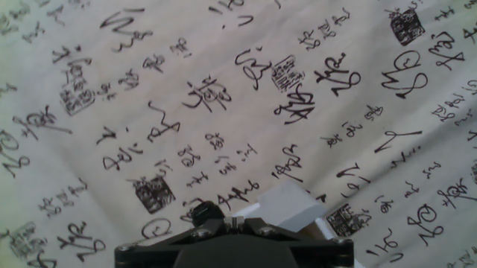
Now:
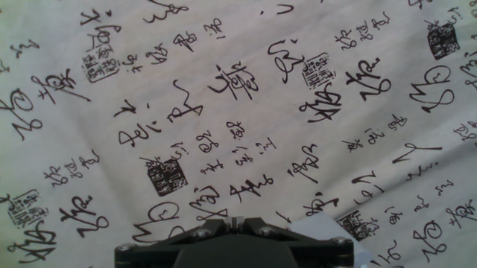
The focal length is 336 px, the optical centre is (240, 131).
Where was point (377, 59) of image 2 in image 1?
[343, 54]
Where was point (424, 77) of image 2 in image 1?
[394, 64]
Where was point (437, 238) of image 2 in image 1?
[432, 221]
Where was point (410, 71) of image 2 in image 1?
[378, 61]
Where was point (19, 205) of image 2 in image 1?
[19, 238]
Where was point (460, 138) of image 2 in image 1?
[439, 119]
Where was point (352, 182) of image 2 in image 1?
[336, 176]
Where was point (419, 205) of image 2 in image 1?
[409, 191]
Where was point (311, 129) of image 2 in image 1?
[288, 130]
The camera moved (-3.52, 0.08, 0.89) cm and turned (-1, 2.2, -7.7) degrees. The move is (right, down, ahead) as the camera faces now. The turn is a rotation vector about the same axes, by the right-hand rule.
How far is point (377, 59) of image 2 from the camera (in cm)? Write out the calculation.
Match in image 1: (343, 54)
Lens distortion: small
With the camera's turn undone = (343, 54) rotated by (1, -2.2, 7.7) degrees = (339, 62)
Parallax in x = 339 - 377 = -38 px
Pixels from centre = 339 - 240 = 99 px
Depth = (focal length * move right - pixels from centre * move ahead) / parallax = (336 * (-3.52) - 99 * 0.89) / (-38) = (-1182.72 - 88.11) / (-38) = -1270.83 / (-38) = 33.4 cm
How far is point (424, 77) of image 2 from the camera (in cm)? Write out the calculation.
Match in image 1: (394, 64)
Lens distortion: small
With the camera's turn undone = (394, 64) rotated by (1, -2.2, 7.7) degrees = (387, 79)
Parallax in x = 387 - 424 = -37 px
Pixels from centre = 387 - 240 = 147 px
Depth = (focal length * move right - pixels from centre * move ahead) / parallax = (336 * (-3.52) - 147 * 0.89) / (-37) = (-1182.72 - 130.83) / (-37) = -1313.55 / (-37) = 35.5 cm
